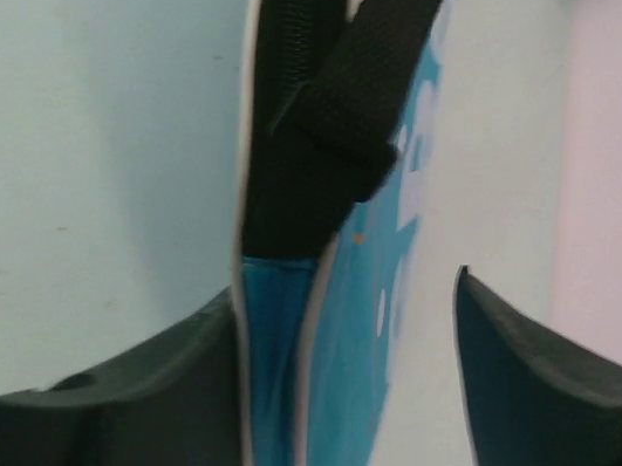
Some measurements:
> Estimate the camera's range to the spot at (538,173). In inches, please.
19.8in from the camera.
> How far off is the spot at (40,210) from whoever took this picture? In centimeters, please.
Close to 20.3cm.
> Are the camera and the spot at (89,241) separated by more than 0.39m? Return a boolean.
False
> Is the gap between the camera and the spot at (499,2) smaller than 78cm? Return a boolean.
True
